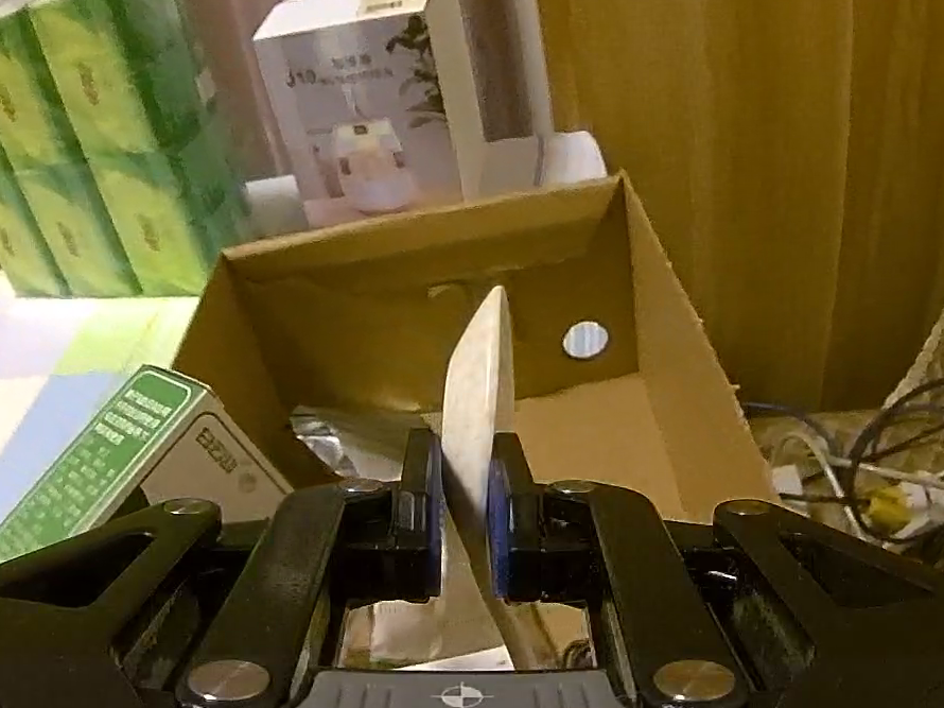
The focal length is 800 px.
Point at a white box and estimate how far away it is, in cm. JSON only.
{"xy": [365, 65], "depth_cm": 55.0}
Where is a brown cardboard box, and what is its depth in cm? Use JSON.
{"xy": [347, 314], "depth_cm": 41.1}
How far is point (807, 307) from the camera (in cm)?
84.1
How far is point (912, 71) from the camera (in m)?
0.688
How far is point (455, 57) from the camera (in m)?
0.583
